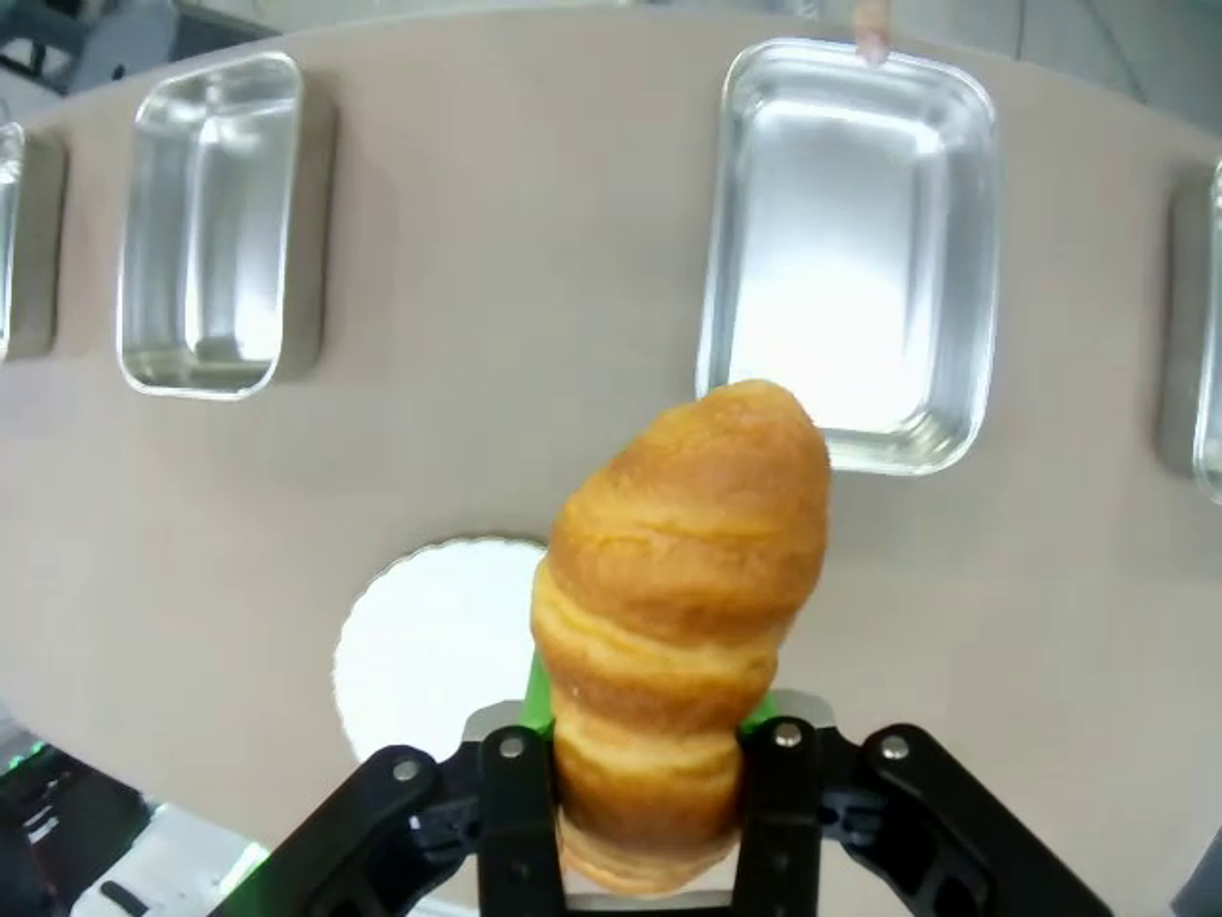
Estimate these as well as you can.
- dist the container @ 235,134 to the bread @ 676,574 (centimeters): 41.0
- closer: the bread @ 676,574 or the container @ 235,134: bread
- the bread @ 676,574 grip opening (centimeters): 4.2
